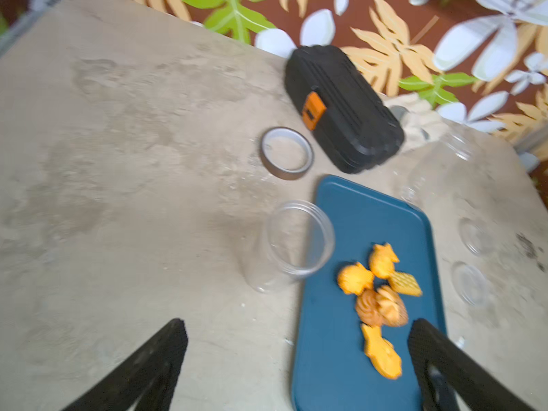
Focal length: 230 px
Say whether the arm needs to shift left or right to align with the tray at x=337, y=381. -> right
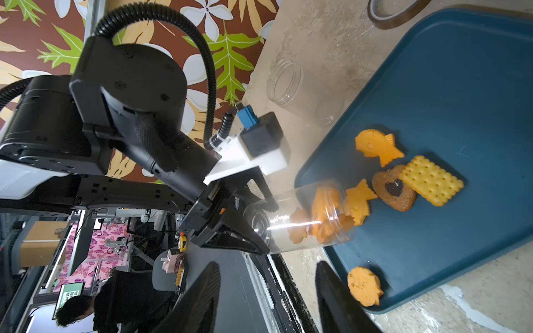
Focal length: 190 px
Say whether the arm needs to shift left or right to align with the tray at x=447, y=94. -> right
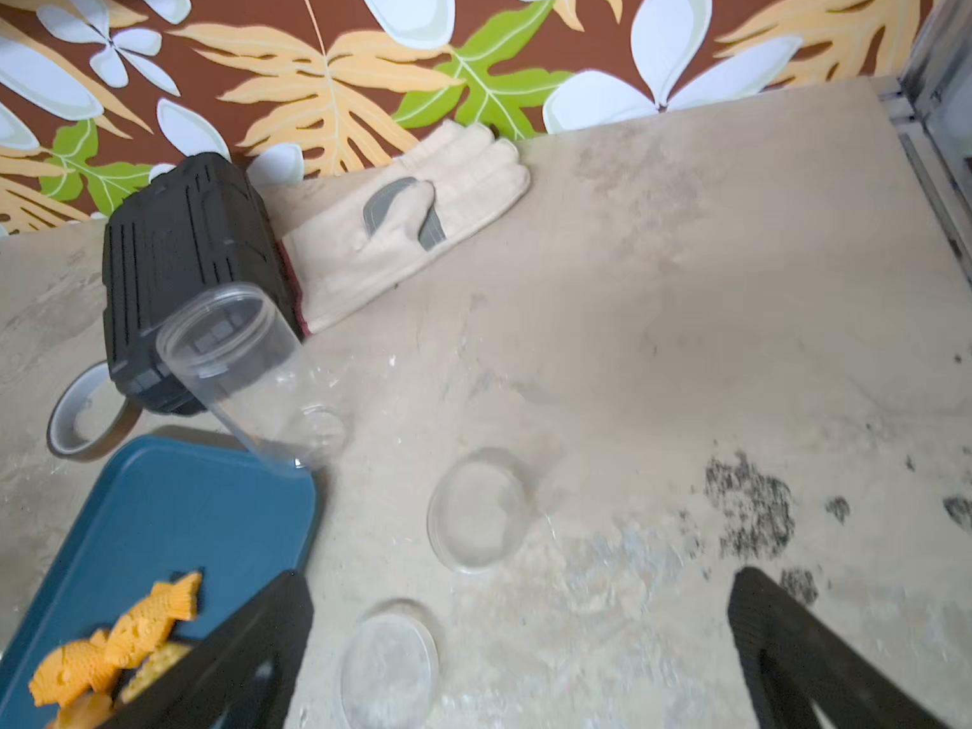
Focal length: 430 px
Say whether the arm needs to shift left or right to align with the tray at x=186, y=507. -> left
